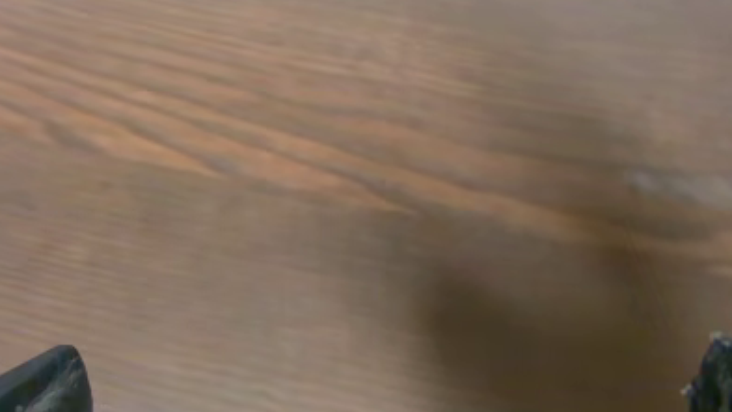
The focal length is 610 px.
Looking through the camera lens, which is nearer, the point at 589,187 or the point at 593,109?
the point at 589,187

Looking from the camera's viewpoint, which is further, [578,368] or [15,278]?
[15,278]

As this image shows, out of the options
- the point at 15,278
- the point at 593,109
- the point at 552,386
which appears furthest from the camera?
the point at 593,109

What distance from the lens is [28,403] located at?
80 mm

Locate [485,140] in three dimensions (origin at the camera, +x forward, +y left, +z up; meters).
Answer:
(0.321, -0.064, 0.035)

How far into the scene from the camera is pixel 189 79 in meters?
0.341

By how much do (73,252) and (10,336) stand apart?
0.148 ft

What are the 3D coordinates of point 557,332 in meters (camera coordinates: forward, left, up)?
(0.275, -0.088, -0.058)

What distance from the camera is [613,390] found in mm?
264

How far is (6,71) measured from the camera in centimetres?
34.5

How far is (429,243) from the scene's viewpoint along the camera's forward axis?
0.970 feet

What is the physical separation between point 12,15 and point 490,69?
11.37 inches

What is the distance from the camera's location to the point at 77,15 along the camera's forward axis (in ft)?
1.191

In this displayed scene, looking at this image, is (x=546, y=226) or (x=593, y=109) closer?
(x=546, y=226)

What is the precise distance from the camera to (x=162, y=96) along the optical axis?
33.6cm

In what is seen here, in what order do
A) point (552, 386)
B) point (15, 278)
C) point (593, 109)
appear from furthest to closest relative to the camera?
point (593, 109), point (15, 278), point (552, 386)

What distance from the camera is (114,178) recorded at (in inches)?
12.35

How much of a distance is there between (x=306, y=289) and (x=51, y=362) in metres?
0.199

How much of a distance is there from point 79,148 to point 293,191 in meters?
0.118

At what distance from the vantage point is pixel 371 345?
274 mm

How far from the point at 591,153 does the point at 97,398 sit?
0.265 m

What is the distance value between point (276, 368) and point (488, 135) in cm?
16.1

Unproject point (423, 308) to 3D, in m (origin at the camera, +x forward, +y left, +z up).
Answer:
(0.282, -0.027, -0.047)
